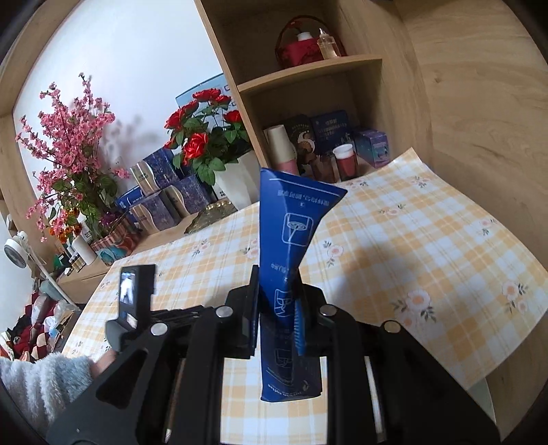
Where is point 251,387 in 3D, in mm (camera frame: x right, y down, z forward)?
(-30, 219, 209)

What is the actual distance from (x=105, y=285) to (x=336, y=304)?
31.00 inches

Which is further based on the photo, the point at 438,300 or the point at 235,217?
the point at 235,217

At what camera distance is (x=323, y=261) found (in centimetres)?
36.8

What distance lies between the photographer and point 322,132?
0.774m

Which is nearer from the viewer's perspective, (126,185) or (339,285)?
(339,285)

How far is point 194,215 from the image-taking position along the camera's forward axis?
886 millimetres

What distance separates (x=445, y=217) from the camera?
32.5 centimetres

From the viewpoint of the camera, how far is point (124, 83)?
2.291 feet

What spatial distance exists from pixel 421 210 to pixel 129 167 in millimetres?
1284

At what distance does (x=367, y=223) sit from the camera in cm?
41.0

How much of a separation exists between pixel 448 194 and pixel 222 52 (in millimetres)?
661

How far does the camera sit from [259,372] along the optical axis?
0.226 metres

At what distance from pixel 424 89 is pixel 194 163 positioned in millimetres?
727

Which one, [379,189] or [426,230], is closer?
[426,230]

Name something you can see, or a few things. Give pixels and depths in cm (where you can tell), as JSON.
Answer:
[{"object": "flat blue box", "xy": [291, 240], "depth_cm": 9.4}, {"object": "grey fleecy sleeve", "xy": [41, 380]}, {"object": "shelf", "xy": [308, 72], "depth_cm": 47.7}, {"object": "desk", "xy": [428, 240], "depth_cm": 30.5}]

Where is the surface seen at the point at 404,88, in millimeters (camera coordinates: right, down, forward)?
(368, -373, 427)

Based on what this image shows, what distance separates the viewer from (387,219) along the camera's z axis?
39.6 centimetres
